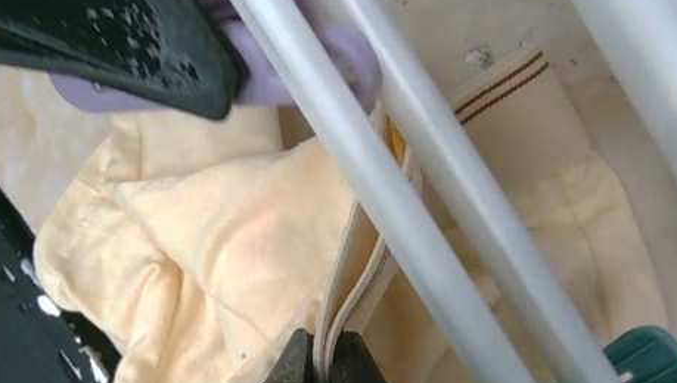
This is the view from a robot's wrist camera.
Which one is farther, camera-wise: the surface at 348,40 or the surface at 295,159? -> the surface at 295,159
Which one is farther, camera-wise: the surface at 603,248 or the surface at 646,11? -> the surface at 603,248
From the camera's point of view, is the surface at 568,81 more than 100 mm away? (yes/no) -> yes
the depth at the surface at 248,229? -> 178 mm
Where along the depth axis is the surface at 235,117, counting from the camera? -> 191 mm
